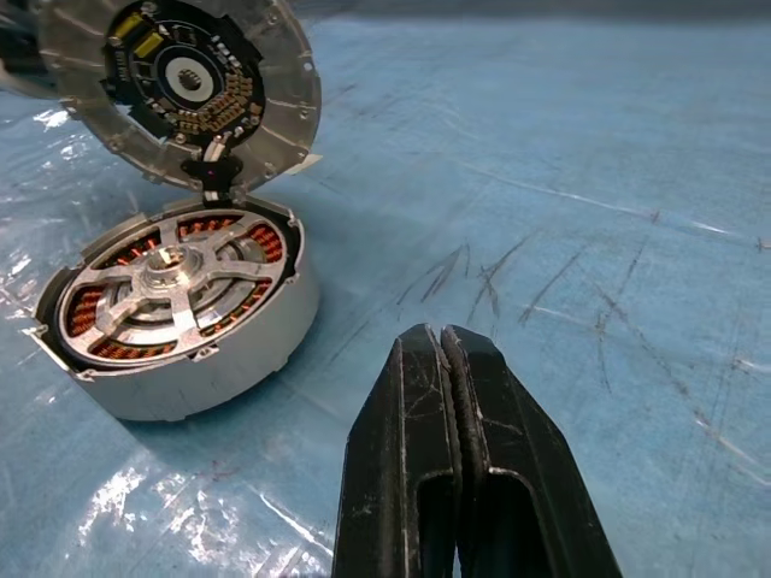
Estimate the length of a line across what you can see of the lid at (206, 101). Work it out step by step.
Real span ~ 9.2 cm
Endpoints: (62, 101), (319, 101)
Apparent span = 319 - 62 = 257 px
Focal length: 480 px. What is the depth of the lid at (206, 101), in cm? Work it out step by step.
Distance = focal length * real span / apparent span = 480 * 9.2 / 257 = 17.2 cm
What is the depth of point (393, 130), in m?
0.30
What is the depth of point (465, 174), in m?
0.25
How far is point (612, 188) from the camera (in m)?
0.21
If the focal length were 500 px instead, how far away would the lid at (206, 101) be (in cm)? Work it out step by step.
Distance = focal length * real span / apparent span = 500 * 9.2 / 257 = 17.9 cm
